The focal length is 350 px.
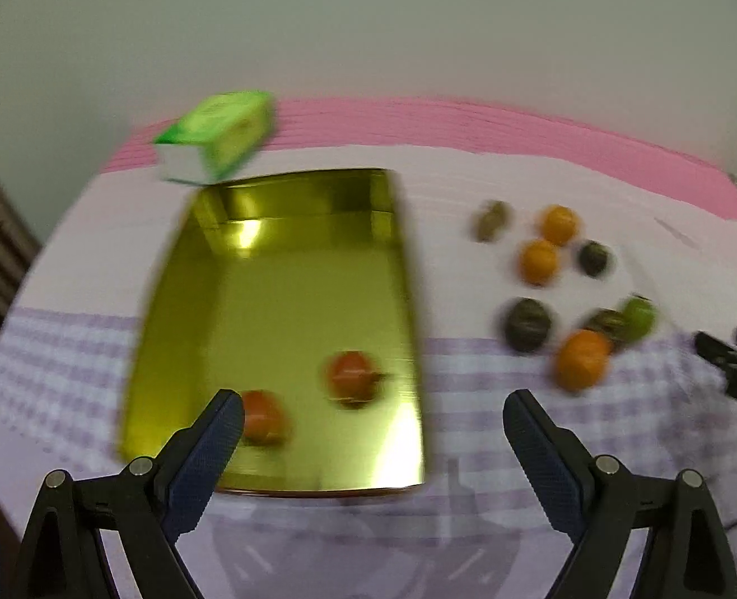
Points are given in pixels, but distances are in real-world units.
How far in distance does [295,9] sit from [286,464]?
0.517m

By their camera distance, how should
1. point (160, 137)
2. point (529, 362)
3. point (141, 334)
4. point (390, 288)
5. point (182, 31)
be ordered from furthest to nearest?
1. point (182, 31)
2. point (160, 137)
3. point (390, 288)
4. point (529, 362)
5. point (141, 334)

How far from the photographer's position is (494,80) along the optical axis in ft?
1.322

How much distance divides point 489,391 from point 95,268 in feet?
1.273

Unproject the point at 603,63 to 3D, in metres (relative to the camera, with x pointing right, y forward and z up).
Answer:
(0.349, 0.331, 0.354)

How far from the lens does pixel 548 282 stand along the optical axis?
24.8 cm

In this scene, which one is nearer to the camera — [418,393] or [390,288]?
[418,393]

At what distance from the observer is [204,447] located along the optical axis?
0.079 m

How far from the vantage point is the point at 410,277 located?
0.746 feet

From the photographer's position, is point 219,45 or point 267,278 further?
point 219,45

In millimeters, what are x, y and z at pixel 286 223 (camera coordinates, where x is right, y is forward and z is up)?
(-73, 296, 68)

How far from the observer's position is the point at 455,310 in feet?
0.801

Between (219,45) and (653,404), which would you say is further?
(219,45)

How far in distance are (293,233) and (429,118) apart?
263 mm

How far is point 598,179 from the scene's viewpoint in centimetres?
33.7

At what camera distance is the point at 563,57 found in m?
0.346

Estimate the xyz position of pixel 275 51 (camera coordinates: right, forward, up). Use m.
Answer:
(-0.137, 0.392, 0.357)

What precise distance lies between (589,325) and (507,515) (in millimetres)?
144

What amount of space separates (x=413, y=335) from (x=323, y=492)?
0.120 metres

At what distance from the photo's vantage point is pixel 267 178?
10.56 inches

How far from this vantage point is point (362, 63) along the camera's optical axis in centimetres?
40.7

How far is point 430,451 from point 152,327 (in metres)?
0.194

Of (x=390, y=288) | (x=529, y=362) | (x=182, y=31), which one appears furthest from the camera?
(x=182, y=31)
